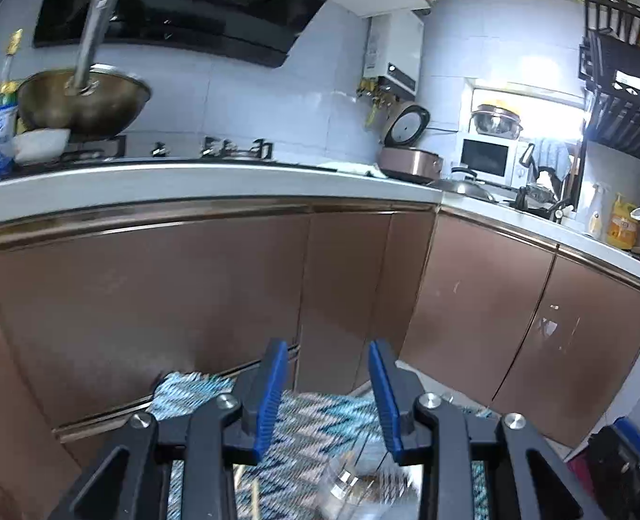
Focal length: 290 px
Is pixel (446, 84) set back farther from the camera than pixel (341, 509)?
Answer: yes
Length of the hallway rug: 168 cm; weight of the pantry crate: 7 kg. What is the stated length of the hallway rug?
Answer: The stated length of the hallway rug is 168 cm.
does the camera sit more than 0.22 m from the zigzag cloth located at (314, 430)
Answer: yes
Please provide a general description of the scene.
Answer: The photo shows a kitchen with brown cabinets beneath a pale countertop and tiled walls behind it. Cookware, appliances and bottles are arranged along the counter. In the foreground, a gripper with blue-lined jaws is positioned above a patterned cloth and some utensils.
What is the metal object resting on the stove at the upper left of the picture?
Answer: It is a round metal pan with a long handle.
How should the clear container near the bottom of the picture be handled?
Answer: It should be gripped gently and kept upright, as it may be fragile and its contents could spill out.
